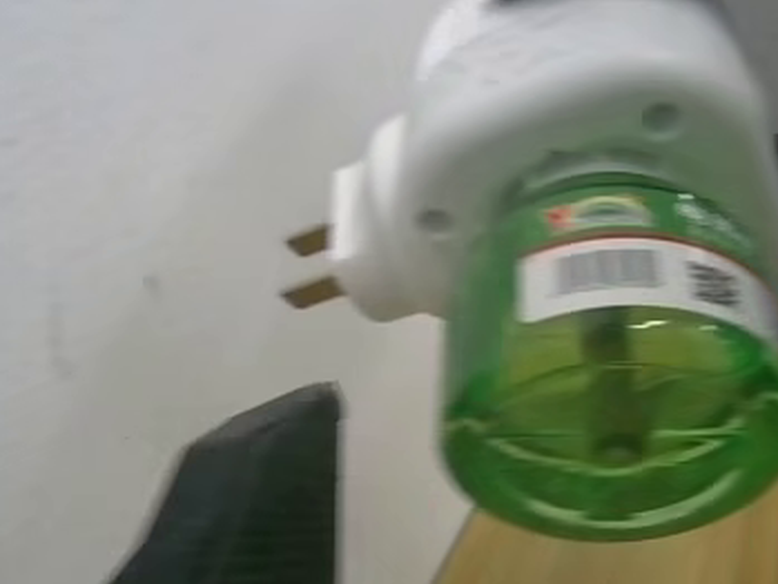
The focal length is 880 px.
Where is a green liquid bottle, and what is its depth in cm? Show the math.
Position in the image: (625, 446)
Opposite edges: (620, 174), (620, 538)
Span in the image = 538 - 174 = 364 px
Physical span ≈ 4.4 cm
Distance from the camera = focal length * physical span / span in the image = 880 * 4.4 / 364 = 10.6 cm
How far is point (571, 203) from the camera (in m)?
0.103
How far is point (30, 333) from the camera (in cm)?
19.0
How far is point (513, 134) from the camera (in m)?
0.108
